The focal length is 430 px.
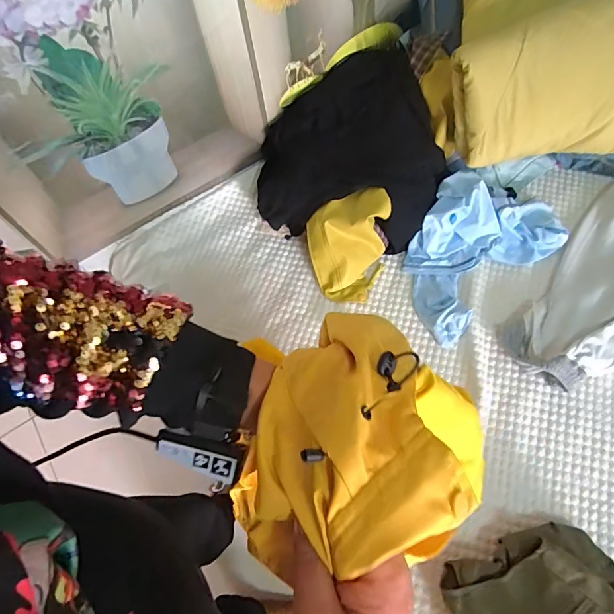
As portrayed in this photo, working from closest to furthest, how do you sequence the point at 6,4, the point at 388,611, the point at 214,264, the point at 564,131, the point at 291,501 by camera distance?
1. the point at 388,611
2. the point at 291,501
3. the point at 6,4
4. the point at 564,131
5. the point at 214,264

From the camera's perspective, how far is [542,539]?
0.696m

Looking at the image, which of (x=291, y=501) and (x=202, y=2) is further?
(x=202, y=2)

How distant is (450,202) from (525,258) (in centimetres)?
22.6

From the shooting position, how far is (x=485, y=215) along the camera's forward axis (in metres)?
0.975

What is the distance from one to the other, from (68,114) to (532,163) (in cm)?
105.3

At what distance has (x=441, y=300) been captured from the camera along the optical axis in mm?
964

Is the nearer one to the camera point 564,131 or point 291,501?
point 291,501

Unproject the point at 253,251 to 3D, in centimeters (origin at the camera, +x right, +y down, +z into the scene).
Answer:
(-13.4, -13.8, 108.5)

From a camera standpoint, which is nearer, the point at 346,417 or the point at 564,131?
the point at 346,417

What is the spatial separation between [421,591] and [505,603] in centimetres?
13.9

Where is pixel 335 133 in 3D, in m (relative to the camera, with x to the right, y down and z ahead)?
(0.069, -0.422, 1.055)

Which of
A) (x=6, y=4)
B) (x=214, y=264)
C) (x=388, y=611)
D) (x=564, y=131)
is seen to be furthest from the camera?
(x=214, y=264)

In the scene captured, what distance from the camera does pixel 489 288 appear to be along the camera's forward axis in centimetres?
97.3

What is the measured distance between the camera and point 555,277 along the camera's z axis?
96.4 cm

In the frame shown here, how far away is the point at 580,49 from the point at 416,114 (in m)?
0.327

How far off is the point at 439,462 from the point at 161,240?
0.964 metres

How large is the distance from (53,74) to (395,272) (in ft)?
2.510

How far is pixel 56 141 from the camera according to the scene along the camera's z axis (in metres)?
0.816

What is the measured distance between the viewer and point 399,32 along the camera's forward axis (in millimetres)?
1075

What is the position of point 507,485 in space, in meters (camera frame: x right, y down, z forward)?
(0.377, 0.337, 0.810)

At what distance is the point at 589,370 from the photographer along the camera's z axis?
0.840 m

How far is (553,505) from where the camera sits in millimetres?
782
